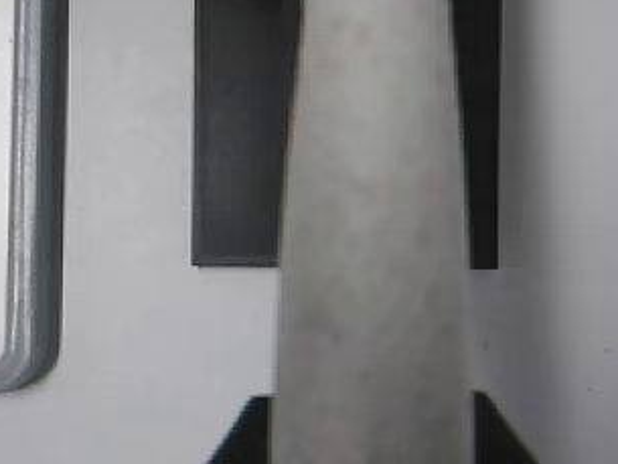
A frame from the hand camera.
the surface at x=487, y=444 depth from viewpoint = 10.0 centimetres
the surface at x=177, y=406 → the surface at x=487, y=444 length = 16.7 centimetres
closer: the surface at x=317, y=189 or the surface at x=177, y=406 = the surface at x=317, y=189
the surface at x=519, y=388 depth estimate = 25.5 centimetres
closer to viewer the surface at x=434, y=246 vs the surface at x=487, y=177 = the surface at x=434, y=246
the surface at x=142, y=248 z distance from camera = 25.9 centimetres
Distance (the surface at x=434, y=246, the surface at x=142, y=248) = 18.0 centimetres
